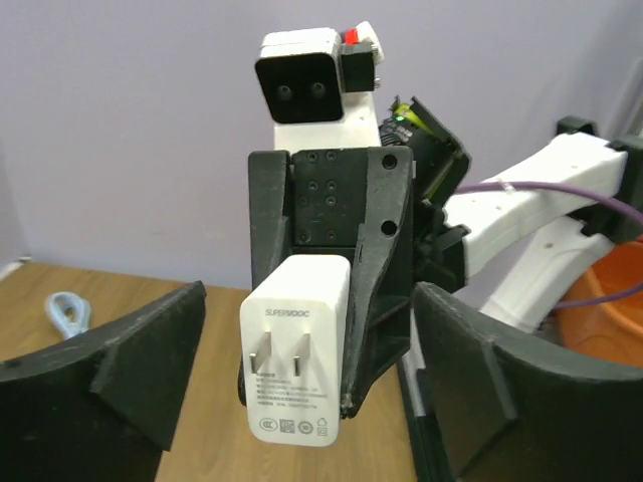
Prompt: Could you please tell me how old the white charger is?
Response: Sorry, the photo can't show its age.

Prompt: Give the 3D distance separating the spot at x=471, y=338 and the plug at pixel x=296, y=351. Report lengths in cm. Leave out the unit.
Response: 5.9

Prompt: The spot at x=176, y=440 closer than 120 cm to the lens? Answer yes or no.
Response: yes

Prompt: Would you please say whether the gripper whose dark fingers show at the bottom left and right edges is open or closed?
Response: That gripper is open, with its fingers spread apart.

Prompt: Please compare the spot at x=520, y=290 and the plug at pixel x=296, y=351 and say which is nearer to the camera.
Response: plug at pixel x=296, y=351

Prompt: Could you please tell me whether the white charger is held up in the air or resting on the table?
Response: The white charger is held up in the air.

